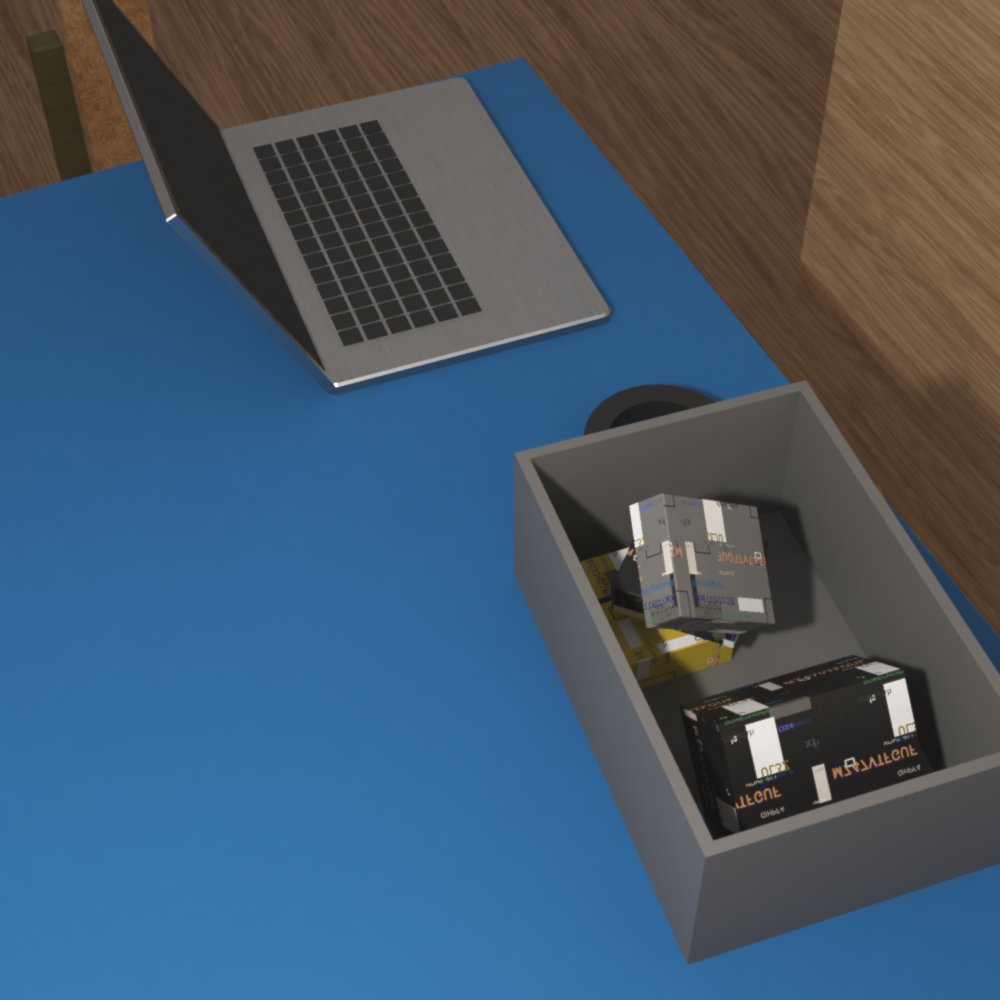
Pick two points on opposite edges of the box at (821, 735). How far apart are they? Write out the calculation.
Real size ≈ 13.0 cm
Edge pixels: (695, 772), (911, 710)
Size in pixels = √((911 − 695)² + (772 − 710)²) = 225 px
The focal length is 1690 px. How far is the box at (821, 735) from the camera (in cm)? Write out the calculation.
Distance = focal length × real size / size in pixels = 1690 × 13.0 / 225 = 97.6 cm
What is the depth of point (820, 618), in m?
1.11
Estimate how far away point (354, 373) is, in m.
1.25
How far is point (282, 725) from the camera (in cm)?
106.2
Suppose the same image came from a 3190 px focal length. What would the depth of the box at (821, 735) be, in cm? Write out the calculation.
Distance = focal length × real size / size in pixels = 3190 × 13.0 / 225 = 184.3 cm
